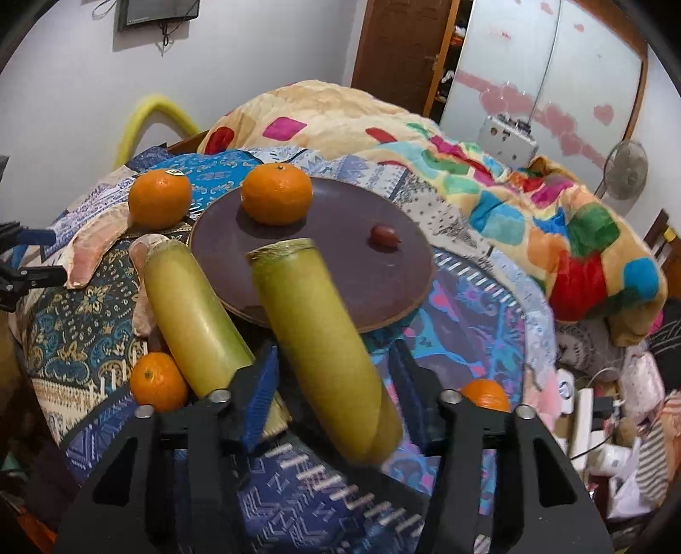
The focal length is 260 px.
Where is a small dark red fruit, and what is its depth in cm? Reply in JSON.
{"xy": [384, 235], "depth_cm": 21.6}
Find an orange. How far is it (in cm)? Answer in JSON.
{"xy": [275, 191], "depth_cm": 19.4}
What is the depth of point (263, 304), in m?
0.114
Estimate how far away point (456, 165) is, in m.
0.549
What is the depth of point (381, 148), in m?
0.431
